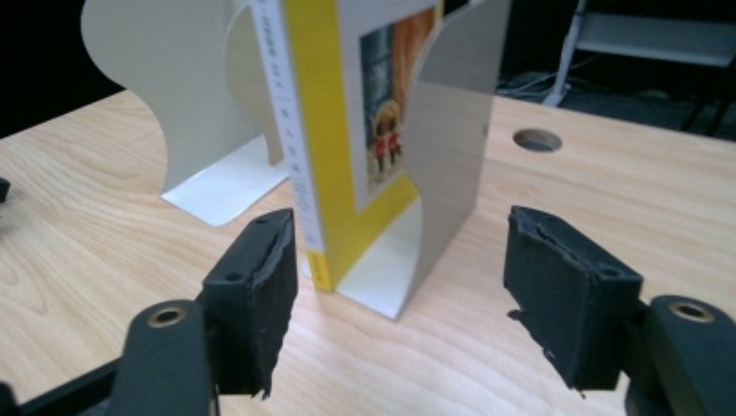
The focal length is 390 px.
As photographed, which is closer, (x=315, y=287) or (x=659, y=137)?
(x=315, y=287)

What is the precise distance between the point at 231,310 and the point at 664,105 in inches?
88.28

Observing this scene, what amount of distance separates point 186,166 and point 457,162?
0.262 meters

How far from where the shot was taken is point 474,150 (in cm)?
27.5

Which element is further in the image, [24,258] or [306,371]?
[24,258]

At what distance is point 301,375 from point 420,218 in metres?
0.154

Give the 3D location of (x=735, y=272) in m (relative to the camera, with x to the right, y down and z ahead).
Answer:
(0.254, 0.045, 0.269)

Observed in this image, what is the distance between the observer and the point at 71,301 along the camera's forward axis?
27.6 centimetres

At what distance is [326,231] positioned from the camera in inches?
9.45

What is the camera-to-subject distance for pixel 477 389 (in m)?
0.217

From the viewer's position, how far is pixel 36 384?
0.755 ft

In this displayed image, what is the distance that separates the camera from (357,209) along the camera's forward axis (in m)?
0.265

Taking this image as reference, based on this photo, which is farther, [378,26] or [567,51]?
[567,51]

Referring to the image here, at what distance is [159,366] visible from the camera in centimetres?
5.4

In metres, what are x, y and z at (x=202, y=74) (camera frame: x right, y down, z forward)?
(-0.152, -0.123, 0.359)

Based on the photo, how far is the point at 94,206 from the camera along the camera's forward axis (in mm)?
358

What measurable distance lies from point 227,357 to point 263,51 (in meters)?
0.140

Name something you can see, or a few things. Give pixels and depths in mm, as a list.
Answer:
- book (324, 126): 206 mm
